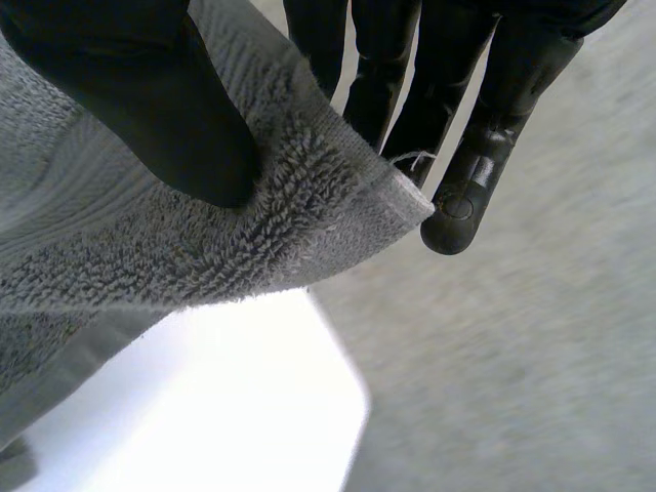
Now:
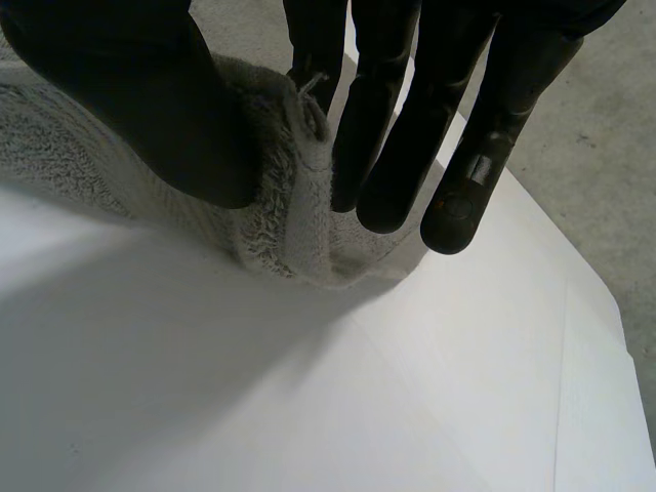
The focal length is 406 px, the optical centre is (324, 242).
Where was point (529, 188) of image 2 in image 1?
[317, 300]
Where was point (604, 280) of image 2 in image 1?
[364, 383]
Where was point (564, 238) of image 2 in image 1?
[337, 346]
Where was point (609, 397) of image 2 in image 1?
out of view
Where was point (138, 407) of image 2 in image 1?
out of view
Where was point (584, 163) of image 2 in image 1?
[357, 290]
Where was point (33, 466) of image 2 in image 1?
out of view
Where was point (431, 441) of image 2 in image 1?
out of view
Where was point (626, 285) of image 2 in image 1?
[379, 390]
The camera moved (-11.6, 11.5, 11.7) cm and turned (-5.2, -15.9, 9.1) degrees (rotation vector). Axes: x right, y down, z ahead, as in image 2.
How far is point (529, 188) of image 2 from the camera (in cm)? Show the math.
Same point in image 1: (317, 300)
Lens distortion: small
Without the rotation = (317, 300) rotated by (5.2, 15.9, -9.1) degrees = (438, 255)
Parallax in x = 438 − 529 = -91 px
Pixels from centre = 438 − 324 = 114 px
Depth = (focal length × move right − pixels from centre × move ahead) ÷ parallax = (406 × (-11.6) − 114 × 11.7) ÷ (-91) = (-4709.6 − 1333.8) ÷ (-91) = -6043.4 ÷ (-91) = 66.4 cm
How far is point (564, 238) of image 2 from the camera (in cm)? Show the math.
Same point in image 1: (337, 346)
Lens distortion: small
Without the rotation = (337, 346) rotated by (5.2, 15.9, -9.1) degrees = (466, 299)
Parallax in x = 466 − 564 = -98 px
Pixels from centre = 466 − 324 = 142 px
Depth = (focal length × move right − pixels from centre × move ahead) ÷ parallax = (406 × (-11.6) − 142 × 11.7) ÷ (-98) = (-4709.6 − 1661.4) ÷ (-98) = -6371 ÷ (-98) = 65.0 cm
